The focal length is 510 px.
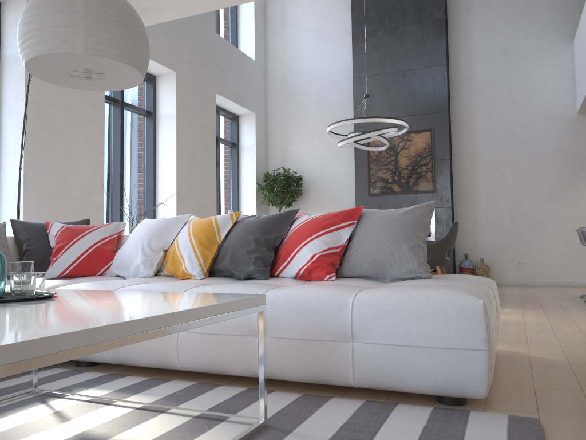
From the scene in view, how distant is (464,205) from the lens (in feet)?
26.0

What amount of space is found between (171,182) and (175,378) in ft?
15.4

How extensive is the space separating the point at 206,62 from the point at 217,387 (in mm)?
6246

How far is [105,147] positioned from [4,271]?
4829 millimetres

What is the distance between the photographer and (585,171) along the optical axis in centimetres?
728

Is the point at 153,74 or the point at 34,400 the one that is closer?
the point at 34,400

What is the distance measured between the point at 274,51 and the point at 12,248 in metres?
6.93

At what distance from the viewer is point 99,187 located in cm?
550

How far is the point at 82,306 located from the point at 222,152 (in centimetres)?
752

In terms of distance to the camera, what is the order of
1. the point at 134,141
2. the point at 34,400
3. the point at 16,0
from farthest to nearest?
the point at 134,141
the point at 16,0
the point at 34,400

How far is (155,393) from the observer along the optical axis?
6.86 ft

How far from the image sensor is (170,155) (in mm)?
6816

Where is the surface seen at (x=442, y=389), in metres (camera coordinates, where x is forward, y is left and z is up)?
(1.85, -0.54, -0.62)

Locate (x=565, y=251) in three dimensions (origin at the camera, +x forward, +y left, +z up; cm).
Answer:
(733, -394, -45)

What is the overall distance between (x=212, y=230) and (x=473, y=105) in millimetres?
6172

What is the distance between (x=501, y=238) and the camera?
7677mm

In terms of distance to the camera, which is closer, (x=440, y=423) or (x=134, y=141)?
(x=440, y=423)

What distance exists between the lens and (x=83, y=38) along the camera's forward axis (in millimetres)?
2208

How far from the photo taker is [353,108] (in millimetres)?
8710

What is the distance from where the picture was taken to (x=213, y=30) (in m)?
7.77

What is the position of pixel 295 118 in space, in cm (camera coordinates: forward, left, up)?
(914, -4, 183)

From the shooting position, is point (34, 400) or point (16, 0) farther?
point (16, 0)

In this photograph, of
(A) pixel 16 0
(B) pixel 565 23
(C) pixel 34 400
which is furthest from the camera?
(B) pixel 565 23
